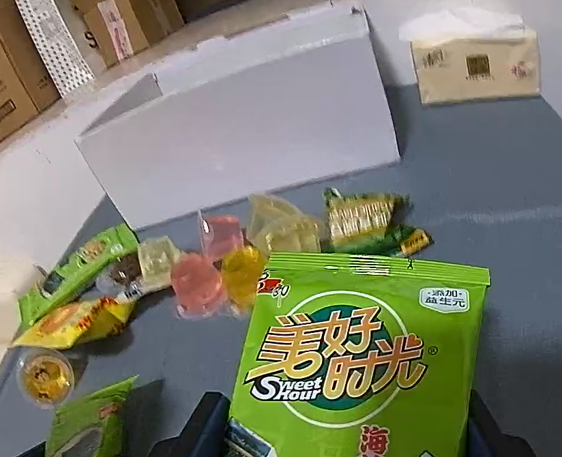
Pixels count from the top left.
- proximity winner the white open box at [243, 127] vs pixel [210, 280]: pixel [210, 280]
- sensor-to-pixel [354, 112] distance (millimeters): 327
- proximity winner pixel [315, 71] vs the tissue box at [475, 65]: pixel [315, 71]
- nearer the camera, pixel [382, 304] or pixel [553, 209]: pixel [382, 304]
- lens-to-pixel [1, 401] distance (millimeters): 303
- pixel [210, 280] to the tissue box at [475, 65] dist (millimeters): 331
